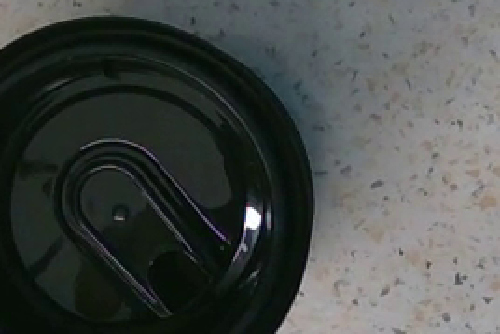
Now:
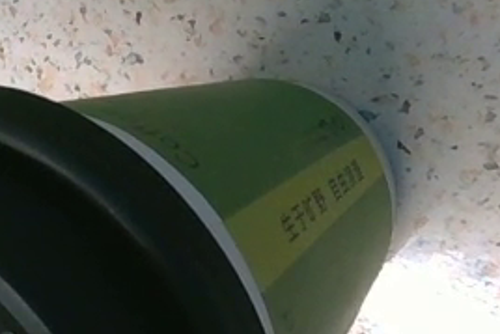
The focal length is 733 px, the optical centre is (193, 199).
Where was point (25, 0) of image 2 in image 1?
out of view
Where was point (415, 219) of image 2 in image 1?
out of view
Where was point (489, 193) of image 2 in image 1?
out of view
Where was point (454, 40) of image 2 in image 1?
out of view
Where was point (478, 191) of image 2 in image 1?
out of view
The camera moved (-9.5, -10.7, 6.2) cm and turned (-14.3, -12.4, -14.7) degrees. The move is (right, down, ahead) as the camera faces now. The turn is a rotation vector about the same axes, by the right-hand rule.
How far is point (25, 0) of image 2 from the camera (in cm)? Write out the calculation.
Match in image 1: out of view, so can't triangulate
Estimated depth ≈ 22.9 cm
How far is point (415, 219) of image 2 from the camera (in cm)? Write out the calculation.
Match in image 1: out of view, so can't triangulate
Estimated depth ≈ 18.4 cm
